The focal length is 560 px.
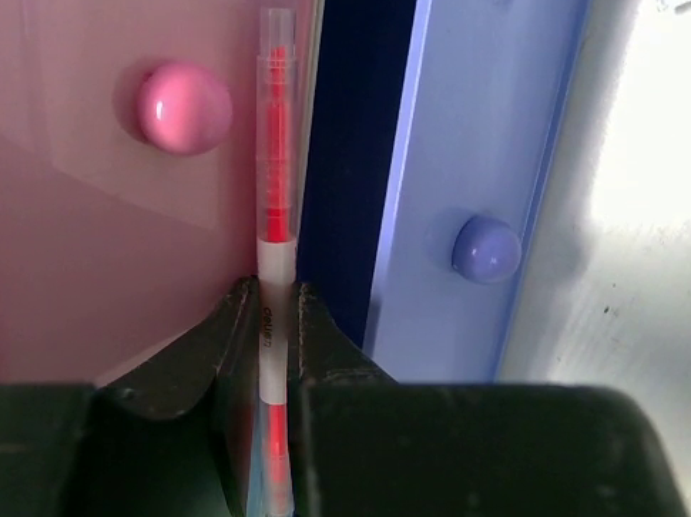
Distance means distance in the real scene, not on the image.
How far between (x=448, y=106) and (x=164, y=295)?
0.267ft

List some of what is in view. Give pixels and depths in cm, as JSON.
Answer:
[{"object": "red pen", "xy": [275, 171], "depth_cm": 13.0}]

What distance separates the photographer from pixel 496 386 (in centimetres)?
3.6

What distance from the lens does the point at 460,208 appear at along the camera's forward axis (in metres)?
0.156

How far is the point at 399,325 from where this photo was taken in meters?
0.154

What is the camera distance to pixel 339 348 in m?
0.098

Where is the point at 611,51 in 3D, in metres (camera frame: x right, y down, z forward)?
(0.077, -0.060, 0.165)

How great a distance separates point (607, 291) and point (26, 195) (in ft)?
0.535

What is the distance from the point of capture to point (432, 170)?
0.140 meters

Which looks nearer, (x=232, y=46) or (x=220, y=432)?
(x=220, y=432)

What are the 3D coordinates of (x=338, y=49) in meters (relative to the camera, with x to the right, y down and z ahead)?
(-0.002, -0.053, 0.140)

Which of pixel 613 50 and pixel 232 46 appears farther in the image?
pixel 613 50

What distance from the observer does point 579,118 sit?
0.574 ft

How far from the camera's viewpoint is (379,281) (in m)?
0.142

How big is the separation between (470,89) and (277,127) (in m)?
0.049

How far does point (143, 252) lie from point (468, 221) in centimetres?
8.9

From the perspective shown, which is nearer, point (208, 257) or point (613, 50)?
point (208, 257)

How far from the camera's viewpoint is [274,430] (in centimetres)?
15.0
